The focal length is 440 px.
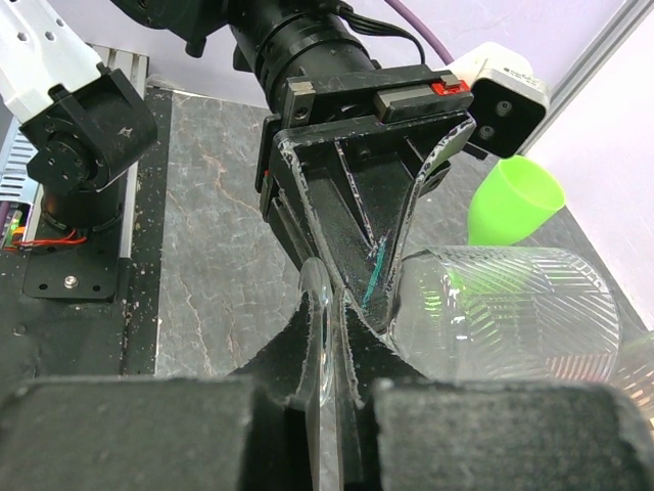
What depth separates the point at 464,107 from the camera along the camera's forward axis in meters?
0.213

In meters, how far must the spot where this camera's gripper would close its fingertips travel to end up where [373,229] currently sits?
0.044

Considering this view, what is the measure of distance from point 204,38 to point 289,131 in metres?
0.106

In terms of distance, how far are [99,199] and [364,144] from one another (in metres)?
0.300

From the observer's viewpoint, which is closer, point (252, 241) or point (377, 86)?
point (377, 86)

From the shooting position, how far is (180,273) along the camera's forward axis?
1.440 feet

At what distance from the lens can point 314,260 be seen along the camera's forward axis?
172 millimetres

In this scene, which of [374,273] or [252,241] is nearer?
[374,273]

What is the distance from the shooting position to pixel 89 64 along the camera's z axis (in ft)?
1.094

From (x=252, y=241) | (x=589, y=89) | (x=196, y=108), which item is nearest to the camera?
(x=252, y=241)

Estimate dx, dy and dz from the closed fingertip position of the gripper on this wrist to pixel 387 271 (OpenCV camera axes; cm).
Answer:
(2.3, -0.8, 2.2)

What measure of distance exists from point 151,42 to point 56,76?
36.7 centimetres

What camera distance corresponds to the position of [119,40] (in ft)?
2.031

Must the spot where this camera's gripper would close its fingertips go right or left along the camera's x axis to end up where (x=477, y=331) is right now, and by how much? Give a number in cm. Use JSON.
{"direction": "right", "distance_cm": 5.1}

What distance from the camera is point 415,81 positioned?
0.200m

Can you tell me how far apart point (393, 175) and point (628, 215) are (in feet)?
2.293

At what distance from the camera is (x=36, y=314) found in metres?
0.361

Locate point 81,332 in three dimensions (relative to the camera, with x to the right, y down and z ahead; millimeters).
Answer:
(-204, 73, 367)

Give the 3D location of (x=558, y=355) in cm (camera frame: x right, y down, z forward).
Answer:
(8.3, 3.9, 15.6)

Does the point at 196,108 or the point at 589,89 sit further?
the point at 589,89

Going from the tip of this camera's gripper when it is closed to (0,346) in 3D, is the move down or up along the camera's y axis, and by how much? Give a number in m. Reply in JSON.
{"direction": "down", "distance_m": 0.059}

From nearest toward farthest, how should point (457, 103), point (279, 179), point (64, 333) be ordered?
point (279, 179) → point (457, 103) → point (64, 333)

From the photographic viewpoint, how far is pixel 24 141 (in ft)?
1.532

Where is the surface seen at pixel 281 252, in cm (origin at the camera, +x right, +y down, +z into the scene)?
(-5.1, 0.8, 50.2)

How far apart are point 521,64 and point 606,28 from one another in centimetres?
68.5

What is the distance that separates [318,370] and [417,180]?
0.127 m

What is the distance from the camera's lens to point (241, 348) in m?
0.412
